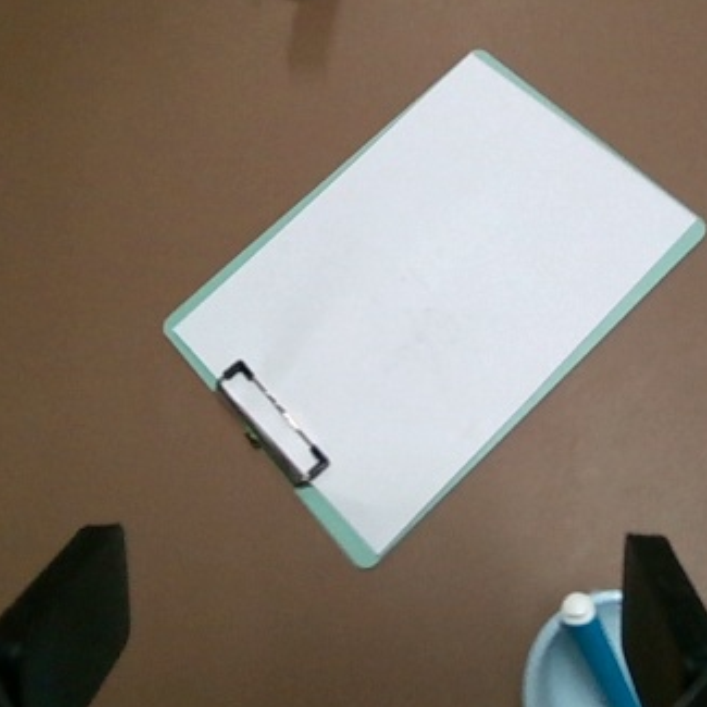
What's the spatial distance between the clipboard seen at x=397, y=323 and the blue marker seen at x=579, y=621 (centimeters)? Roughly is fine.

24 centimeters

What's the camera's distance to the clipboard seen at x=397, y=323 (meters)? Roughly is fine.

0.56 meters

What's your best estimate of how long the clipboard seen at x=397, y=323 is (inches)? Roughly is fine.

12 inches

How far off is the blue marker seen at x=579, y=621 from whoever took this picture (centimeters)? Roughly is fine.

37 centimeters

